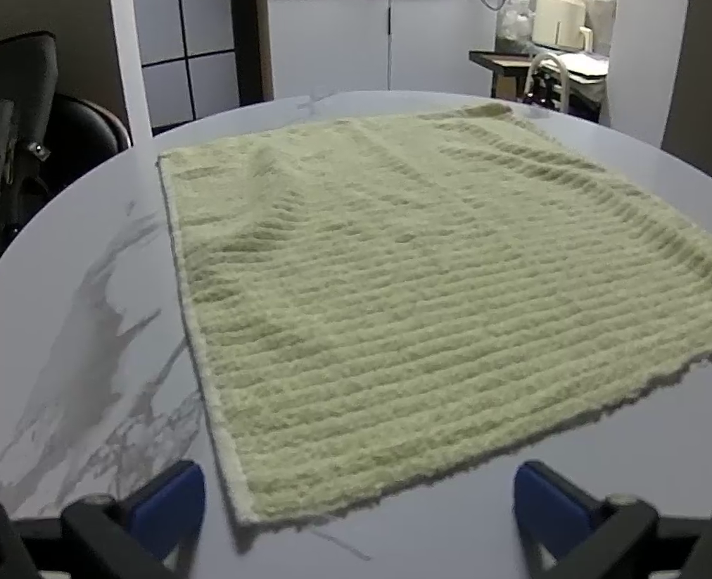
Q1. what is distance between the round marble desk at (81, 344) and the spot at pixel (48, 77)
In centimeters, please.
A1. 59.2

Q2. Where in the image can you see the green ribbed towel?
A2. (421, 301)

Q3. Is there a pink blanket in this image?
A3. nope

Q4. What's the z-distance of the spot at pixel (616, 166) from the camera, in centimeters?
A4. 38.5

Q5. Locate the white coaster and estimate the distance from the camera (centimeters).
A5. no white coaster in this image

